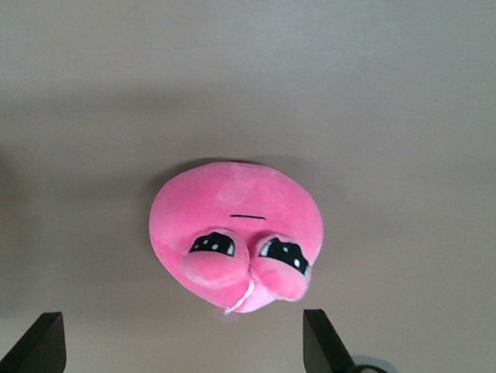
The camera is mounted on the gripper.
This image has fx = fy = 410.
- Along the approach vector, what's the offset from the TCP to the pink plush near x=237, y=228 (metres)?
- 0.226 metres
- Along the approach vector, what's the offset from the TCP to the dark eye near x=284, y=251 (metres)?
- 0.192 metres
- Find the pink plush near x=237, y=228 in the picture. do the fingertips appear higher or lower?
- lower
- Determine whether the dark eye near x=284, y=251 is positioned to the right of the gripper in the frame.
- yes
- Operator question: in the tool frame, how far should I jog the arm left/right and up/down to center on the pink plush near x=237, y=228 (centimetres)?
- right: 3.8 centimetres and down: 2.3 centimetres
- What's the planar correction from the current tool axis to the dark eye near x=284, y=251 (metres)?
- right: 0.078 metres and down: 0.035 metres
